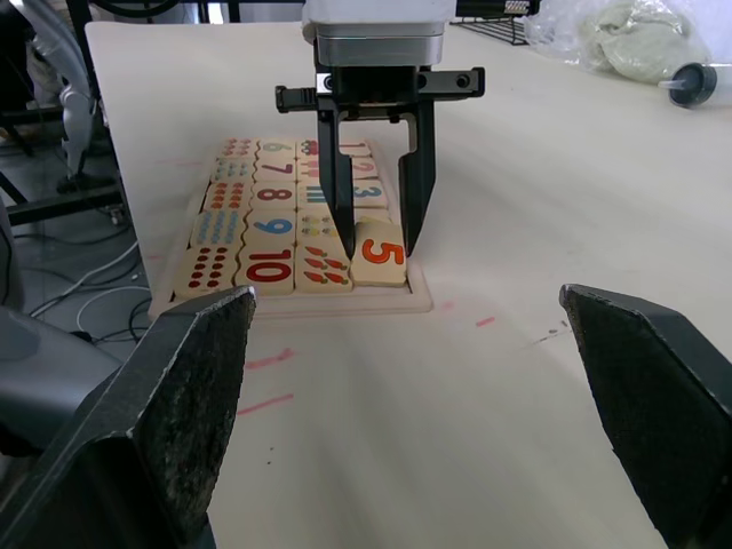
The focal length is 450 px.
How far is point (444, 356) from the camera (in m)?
0.197
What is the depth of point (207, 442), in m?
0.073
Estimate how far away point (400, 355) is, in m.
0.195
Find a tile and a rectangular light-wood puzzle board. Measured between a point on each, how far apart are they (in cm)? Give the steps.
Tile: at (380, 257), depth ≈ 24.2 cm
Rectangular light-wood puzzle board: at (257, 229), depth ≈ 26.1 cm
Difference across the image ≈ 7.2 cm
Depth difference = 26.1 − 24.2 = 1.9 cm
Distance = √(difference across the image² + depth difference²) = √(7.2² + 1.9²) = 7.4 cm
